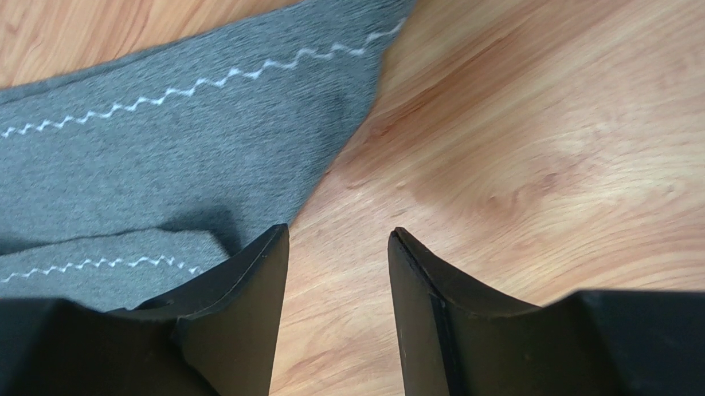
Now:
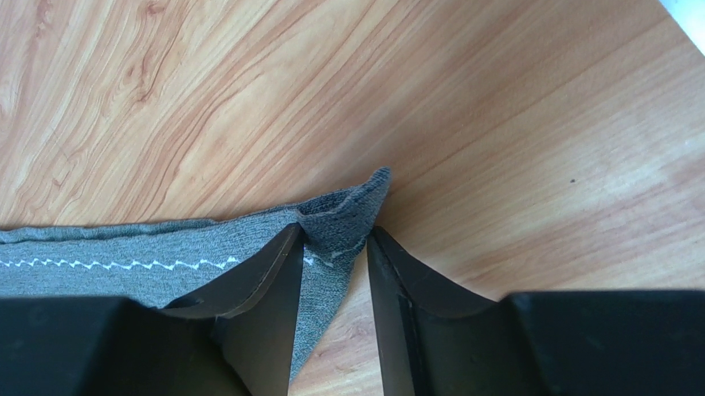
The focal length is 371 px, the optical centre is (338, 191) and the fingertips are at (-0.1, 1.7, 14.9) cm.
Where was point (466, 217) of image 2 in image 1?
out of view
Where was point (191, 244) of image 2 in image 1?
[187, 59]
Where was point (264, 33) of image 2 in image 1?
out of view
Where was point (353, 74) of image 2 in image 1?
out of view
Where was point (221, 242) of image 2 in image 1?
[222, 49]
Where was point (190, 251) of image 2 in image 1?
[184, 71]
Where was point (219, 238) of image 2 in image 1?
[220, 44]
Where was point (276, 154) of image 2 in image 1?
out of view
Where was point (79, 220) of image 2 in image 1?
[44, 72]
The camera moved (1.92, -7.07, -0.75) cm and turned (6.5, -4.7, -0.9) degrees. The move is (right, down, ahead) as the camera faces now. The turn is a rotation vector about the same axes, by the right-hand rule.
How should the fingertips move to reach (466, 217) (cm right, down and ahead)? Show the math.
In image 1: out of view, so can't triangulate
Depth ≈ 13.3 cm
Right of the camera = (x - centre x) · depth / focal length = (466 - 338) · 13.3 / 371 = 4.6 cm
Down from the camera = (y - centre y) · depth / focal length = (217 - 191) · 13.3 / 371 = 0.9 cm
Offset = (right, down, depth) - fingertips = (4.6, 0.9, 13.3) - (-0.1, 1.7, 14.9) = (4.7, -0.8, -1.6) cm
Would the fingertips close on that exact spot? maybe
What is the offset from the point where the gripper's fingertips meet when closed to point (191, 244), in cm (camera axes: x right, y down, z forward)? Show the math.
In image 1: (187, 59)
Lens distortion: small
Corrected for the turn = (187, 59) rotated by (-6.5, 4.7, 0.9) degrees = (227, 106)
Disparity in y = 106 - 244 = -138 px
Pixels from centre = 106 - 191 = -85 px
Depth = (focal length · move down - pixels from centre · move ahead) / disparity = (371 · (-7.07) - (-85) · (-0.75)) / (-138) = (-2622.97 - 63.75) / (-138) = -2686.72 / (-138) = 19.5 cm
Right of the camera = (x - centre x) · depth / focal length = (191 - 338) · 19.5 / 371 = -7.7 cm
Down from the camera = (y - centre y) · depth / focal length = (244 - 191) · 19.5 / 371 = 2.8 cm
Offset = (right, down, depth) - fingertips = (-7.7, 2.8, 19.5) - (-0.1, 1.7, 14.9) = (-7.6, 1.1, 4.6) cm
Would the fingertips close on that exact spot? no
